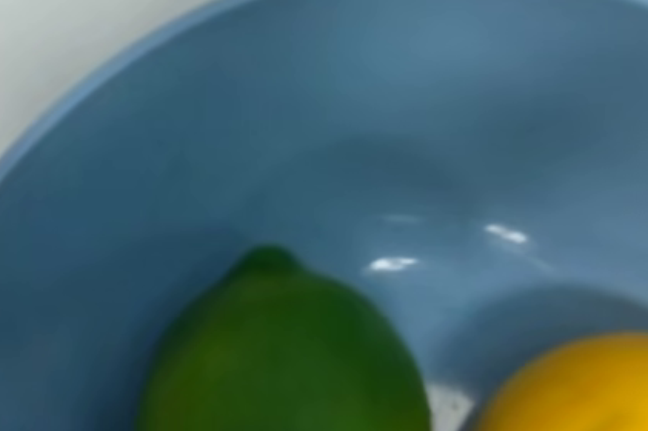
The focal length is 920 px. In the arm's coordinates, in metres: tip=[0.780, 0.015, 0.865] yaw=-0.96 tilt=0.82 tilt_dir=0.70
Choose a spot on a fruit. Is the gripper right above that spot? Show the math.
Fruit: at (616, 399)
Going straight down, the gripper lands at: (382, 400)
Gap right in the image: about 0.043 m
Gap up in the image: about -0.001 m
Image right, in the arm's axes = (cos(yaw), sin(yaw)) = (cos(-0.96), sin(-0.96)) = (0.574, -0.819)
Image up, in the arm's axes = (-sin(yaw), cos(yaw)) = (0.819, 0.574)
Move = gap right * image right + gap up * image up = 0.043 * (0.574, -0.819) + (-0.001) * (0.819, 0.574) = (0.024, -0.036) m
Target = tip + move = (0.780, 0.015) + (0.024, -0.036) = (0.804, -0.021) m
Length of the move = sqrt(0.024^2 + (-0.036)^2) = 0.043 m
Lined up (within 0.02 m)? 0.043 >= 0.02, so no
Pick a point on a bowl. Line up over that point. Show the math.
Bowl: at (528, 153)
Going straight down, the gripper lands at: (382, 400)
Gap right in the image: about 0.037 m
Gap up in the image: about 0.060 m
Image right, in the arm's axes = (cos(yaw), sin(yaw)) = (cos(-0.96), sin(-0.96)) = (0.574, -0.819)
Image up, in the arm's axes = (-sin(yaw), cos(yaw)) = (0.819, 0.574)
Move = gap right * image right + gap up * image up = 0.037 * (0.574, -0.819) + 0.060 * (0.819, 0.574) = (0.070, 0.004) m
Target = tip + move = (0.780, 0.015) + (0.070, 0.004) = (0.850, 0.019) m
Length of the move = sqrt(0.070^2 + 0.004^2) = 0.070 m
Lined up before the move (within 0.02 m)? 0.070 >= 0.02, so no
